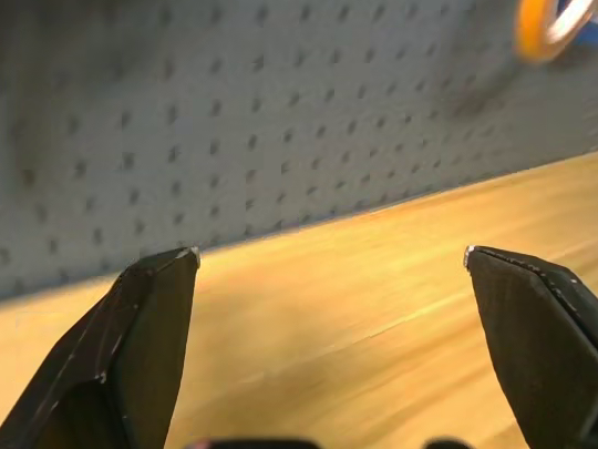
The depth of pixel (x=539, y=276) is 0.079 m.
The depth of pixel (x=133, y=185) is 0.266 m.
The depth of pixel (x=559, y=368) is 0.071 m.
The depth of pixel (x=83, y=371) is 0.061 m.
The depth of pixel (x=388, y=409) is 0.231 m.
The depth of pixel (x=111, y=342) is 0.065 m.
